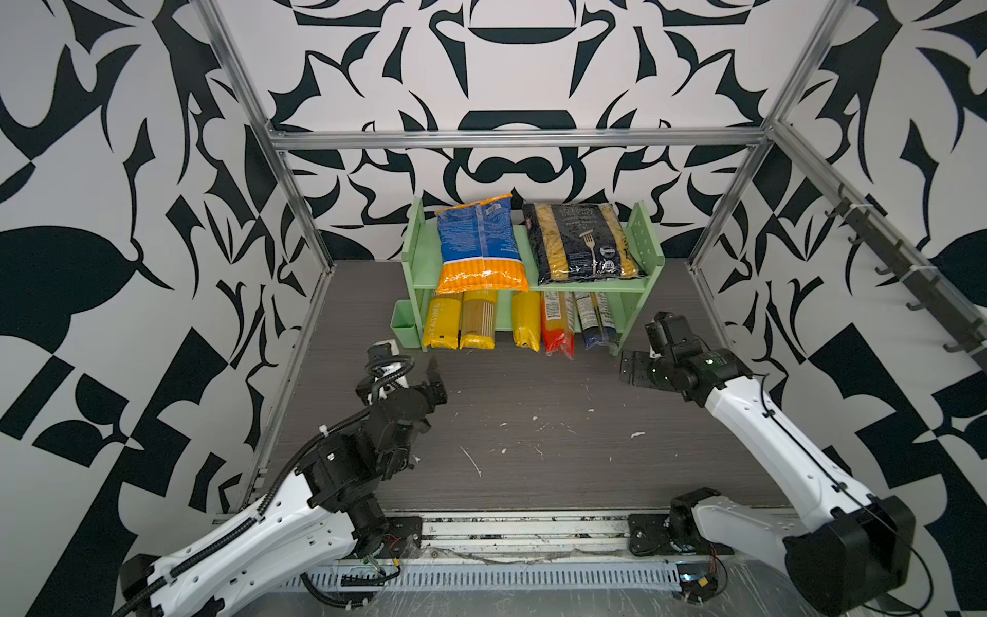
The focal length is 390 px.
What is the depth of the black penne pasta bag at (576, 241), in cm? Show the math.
Physical size: about 19.9 cm
Endpoints: (528, 244), (624, 238)
Size in pixels = sqrt((624 - 528)^2 + (244 - 238)^2) = 96 px
Depth = focal length * physical size / size in pixels = 390 * 19.9 / 96 = 80.8 cm
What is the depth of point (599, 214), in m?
0.883
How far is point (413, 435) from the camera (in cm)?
52.1
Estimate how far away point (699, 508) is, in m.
0.634
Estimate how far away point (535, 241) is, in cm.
84.1
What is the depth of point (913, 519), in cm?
39.4
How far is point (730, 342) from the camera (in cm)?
110.2
